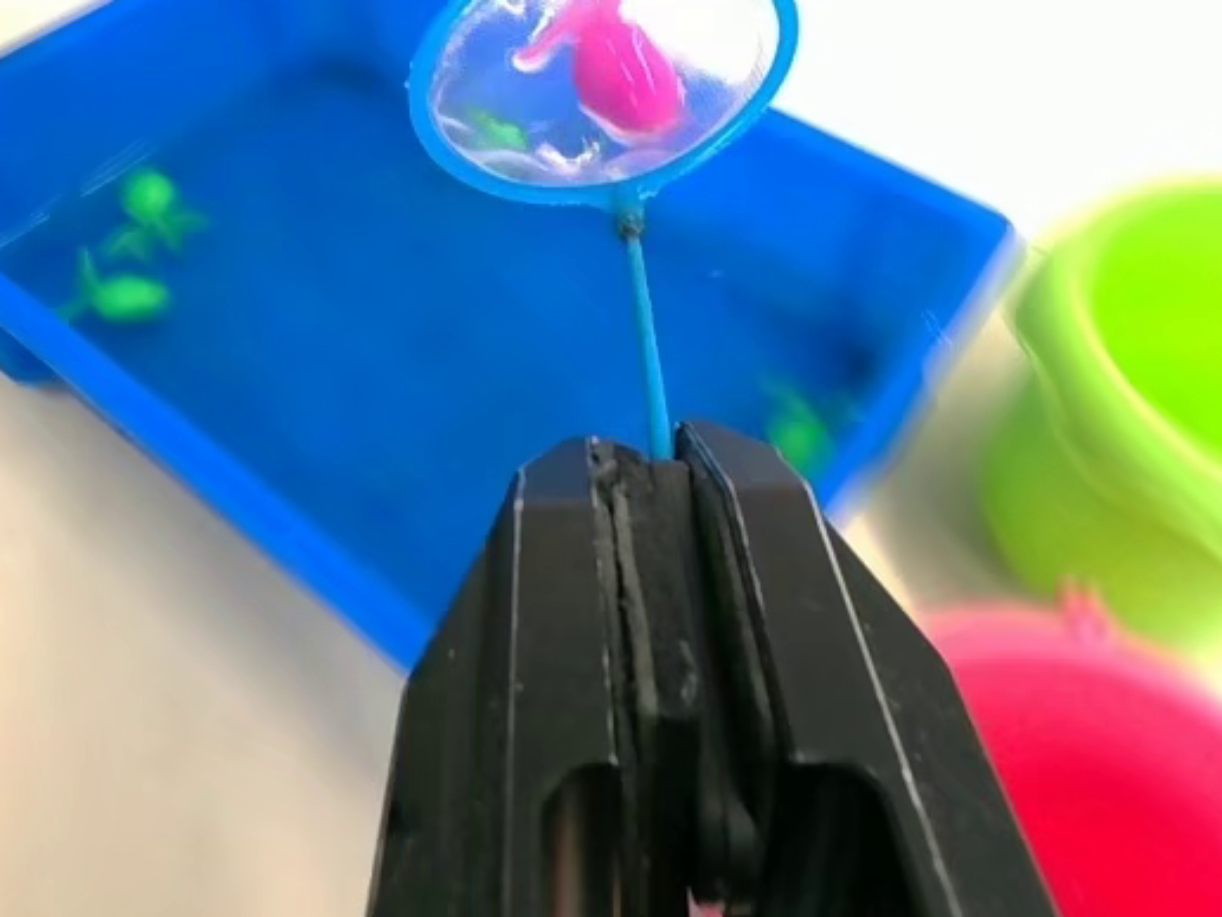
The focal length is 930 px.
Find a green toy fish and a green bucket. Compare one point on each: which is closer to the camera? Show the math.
Green toy fish: pixel (155, 207), depth: about 33.2 cm
Green bucket: pixel (1171, 465), depth: about 19.6 cm
Compare the depths: 19.6 < 33.2
Answer: green bucket
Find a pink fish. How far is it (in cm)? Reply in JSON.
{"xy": [628, 81], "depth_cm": 18.4}
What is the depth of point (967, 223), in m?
0.26
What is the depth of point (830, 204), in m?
0.28
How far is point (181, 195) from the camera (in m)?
0.34
